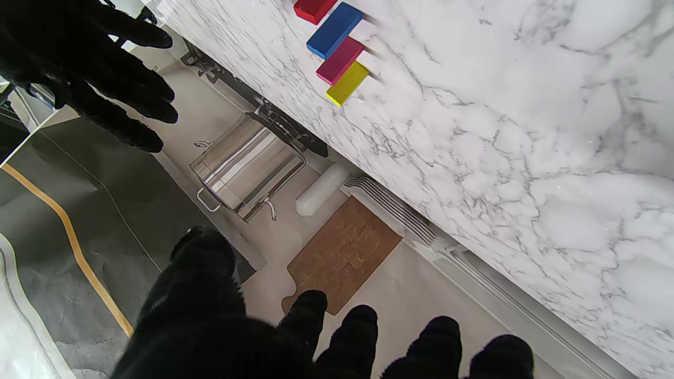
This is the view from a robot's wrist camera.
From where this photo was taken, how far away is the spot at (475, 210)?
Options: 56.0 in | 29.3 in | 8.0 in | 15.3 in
15.3 in

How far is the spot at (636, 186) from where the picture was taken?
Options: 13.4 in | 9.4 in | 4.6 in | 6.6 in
6.6 in

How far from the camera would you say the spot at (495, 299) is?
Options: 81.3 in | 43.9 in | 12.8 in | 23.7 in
23.7 in

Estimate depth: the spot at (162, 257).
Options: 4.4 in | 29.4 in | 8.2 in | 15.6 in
29.4 in

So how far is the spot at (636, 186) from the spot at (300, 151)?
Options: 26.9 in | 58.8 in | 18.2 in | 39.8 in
26.9 in

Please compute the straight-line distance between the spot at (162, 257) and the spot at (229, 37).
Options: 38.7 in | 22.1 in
22.1 in

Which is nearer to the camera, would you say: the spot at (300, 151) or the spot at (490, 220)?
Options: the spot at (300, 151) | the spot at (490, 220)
the spot at (490, 220)

